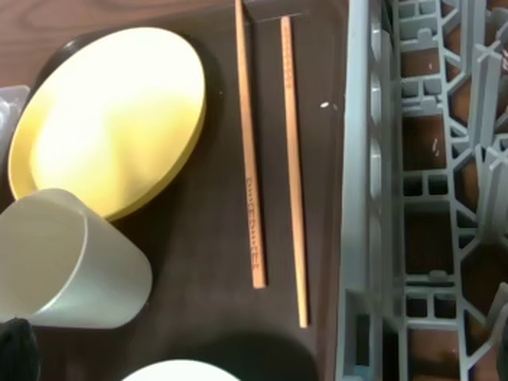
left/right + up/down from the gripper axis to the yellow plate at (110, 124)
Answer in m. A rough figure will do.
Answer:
Left 0.13 m; down 0.04 m.
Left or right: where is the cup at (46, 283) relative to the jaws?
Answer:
Left.
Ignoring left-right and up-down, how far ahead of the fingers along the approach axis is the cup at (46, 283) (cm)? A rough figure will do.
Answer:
15 cm.
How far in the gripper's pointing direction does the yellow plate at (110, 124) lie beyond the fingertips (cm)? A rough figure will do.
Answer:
31 cm.
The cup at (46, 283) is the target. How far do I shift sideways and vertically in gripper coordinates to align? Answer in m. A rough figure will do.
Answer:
Left 0.12 m; down 0.09 m.
